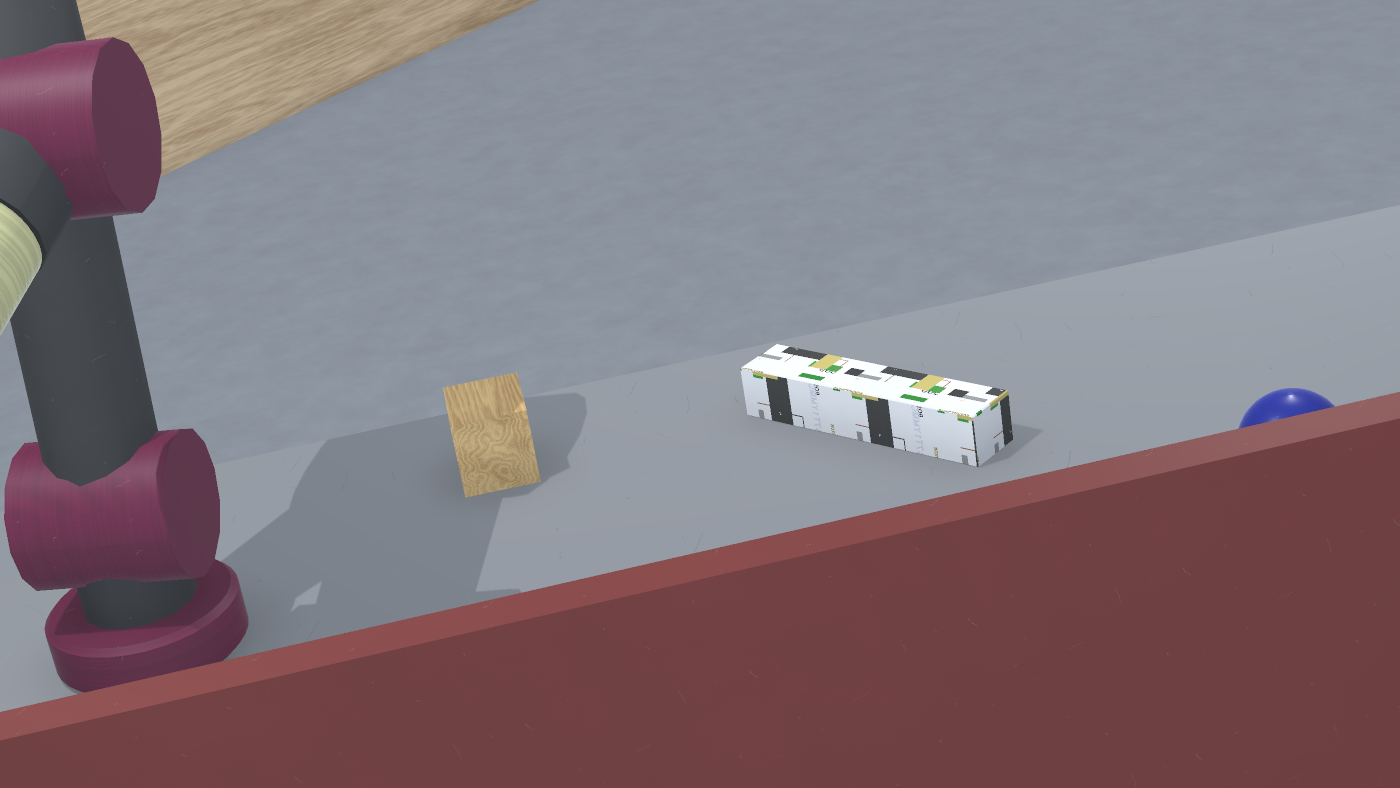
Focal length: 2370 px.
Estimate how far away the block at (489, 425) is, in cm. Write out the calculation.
Physical span ≈ 7.9 cm
Endpoints: (480, 380), (502, 489)
Span in the image = √((502 − 480)² + (489 − 380)²) = 111 px
Depth = focal length × physical span ÷ span in the image = 2370 × 7.9 ÷ 111 = 168.7 cm
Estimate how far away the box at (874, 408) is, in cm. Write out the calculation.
Physical span ≈ 5.3 cm
Endpoints: (868, 441), (884, 366)
Span in the image = √((884 − 868)² + (441 − 366)²) = 77 px
Depth = focal length × physical span ÷ span in the image = 2370 × 5.3 ÷ 77 = 163.1 cm
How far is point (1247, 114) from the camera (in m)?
4.063
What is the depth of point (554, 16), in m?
5.251
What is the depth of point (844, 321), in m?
3.531
